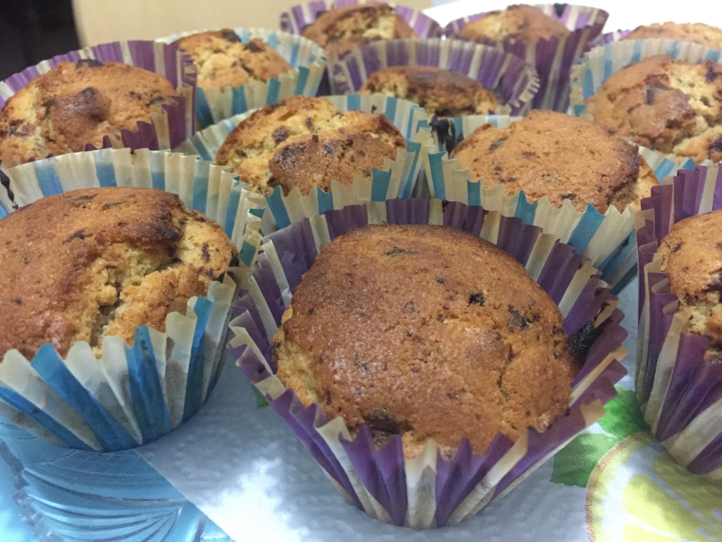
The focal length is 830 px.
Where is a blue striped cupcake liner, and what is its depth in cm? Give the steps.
Position in the image: (553, 221)
Opposite edges: (424, 156), (634, 241)
Size in pixels = sqrt((634 - 424)^2 + (241 - 156)^2) = 227 px
Actual size ≈ 5.4 cm
Distance from the camera = focal length * actual size / size in pixels = 830 * 5.4 / 227 = 19.7 cm
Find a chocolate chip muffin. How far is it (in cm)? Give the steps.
Position in the image: (425, 339)
Opposite edges: (287, 310), (577, 369)
Size in pixels = sqrt((577 - 287)^2 + (369 - 310)^2) = 296 px
Actual size ≈ 5.7 cm
Distance from the camera = focal length * actual size / size in pixels = 830 * 5.7 / 296 = 16.0 cm
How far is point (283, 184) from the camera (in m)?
0.208
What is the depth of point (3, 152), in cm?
22.4
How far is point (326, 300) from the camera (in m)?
0.167
